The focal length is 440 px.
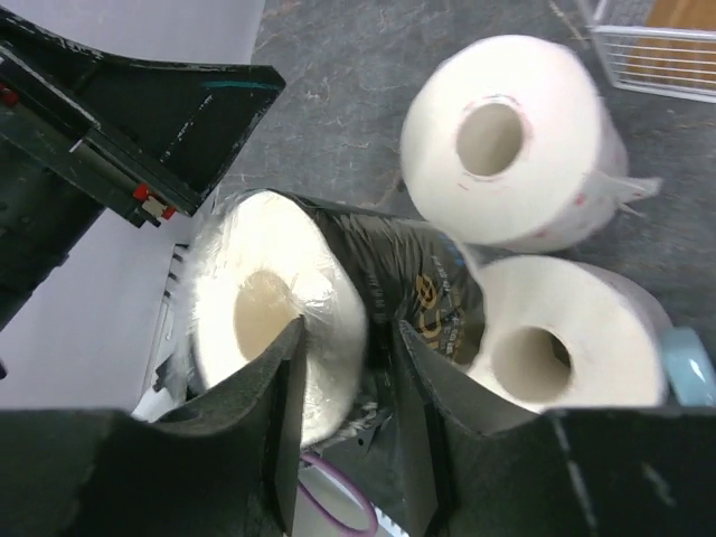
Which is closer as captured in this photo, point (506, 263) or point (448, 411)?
point (448, 411)

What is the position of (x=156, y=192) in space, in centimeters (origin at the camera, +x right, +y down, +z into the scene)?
(-8.4, -3.2, 18.2)

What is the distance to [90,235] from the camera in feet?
1.812

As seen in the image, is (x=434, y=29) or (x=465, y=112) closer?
(x=465, y=112)

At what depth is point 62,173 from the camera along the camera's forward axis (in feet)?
0.596

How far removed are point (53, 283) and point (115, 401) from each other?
21.7 centimetres

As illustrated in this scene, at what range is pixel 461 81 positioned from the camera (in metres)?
0.243

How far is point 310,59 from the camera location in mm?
486

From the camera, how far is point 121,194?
7.66 inches

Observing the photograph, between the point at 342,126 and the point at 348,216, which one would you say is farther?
the point at 342,126

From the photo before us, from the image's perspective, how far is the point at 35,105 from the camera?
16.3 centimetres

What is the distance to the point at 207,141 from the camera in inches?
7.82

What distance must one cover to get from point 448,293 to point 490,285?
0.167 ft

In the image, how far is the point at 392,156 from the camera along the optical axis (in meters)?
0.410

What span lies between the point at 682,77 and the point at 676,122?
0.026 metres

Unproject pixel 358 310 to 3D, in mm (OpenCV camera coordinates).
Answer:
(1, 12, 132)

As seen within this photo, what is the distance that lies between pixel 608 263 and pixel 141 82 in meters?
0.295
